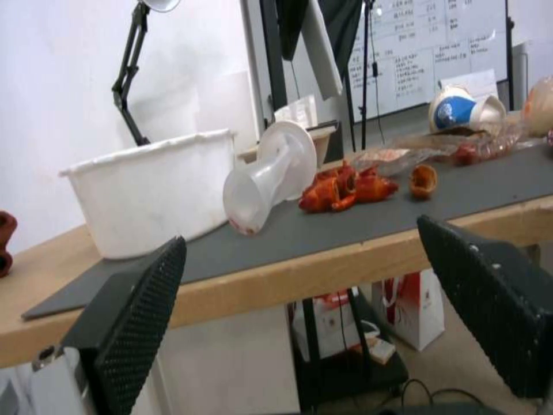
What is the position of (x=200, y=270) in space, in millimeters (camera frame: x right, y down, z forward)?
(-66, 39, 245)

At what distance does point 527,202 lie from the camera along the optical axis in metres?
0.214

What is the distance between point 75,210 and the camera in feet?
2.853

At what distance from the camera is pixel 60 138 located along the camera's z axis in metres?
0.837

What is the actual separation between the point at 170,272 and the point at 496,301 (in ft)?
0.335

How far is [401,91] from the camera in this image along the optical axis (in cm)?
259.7

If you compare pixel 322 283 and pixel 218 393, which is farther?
pixel 218 393

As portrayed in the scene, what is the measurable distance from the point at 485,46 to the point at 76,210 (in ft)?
10.805

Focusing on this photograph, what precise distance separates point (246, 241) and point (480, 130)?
0.375 m

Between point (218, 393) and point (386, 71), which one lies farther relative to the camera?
point (386, 71)

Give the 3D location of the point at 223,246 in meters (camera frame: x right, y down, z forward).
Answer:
(-0.055, 0.028, 0.292)

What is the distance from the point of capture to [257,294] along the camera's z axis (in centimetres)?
21.6

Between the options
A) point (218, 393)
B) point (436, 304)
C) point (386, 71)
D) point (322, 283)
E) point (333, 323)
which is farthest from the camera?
point (386, 71)

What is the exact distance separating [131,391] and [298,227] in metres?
0.222

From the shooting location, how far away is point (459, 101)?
0.505 metres

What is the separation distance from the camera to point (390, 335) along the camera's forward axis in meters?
1.369

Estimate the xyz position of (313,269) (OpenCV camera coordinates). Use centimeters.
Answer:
(2.8, 3.3, 21.3)

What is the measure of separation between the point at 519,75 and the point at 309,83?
2.068m

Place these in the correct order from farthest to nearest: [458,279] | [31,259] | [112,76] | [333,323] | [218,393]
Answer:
[333,323]
[218,393]
[112,76]
[31,259]
[458,279]

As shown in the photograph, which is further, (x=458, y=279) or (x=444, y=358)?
(x=444, y=358)

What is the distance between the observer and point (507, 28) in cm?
255.4

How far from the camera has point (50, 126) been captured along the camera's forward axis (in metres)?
0.832

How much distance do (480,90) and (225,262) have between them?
2.304 metres
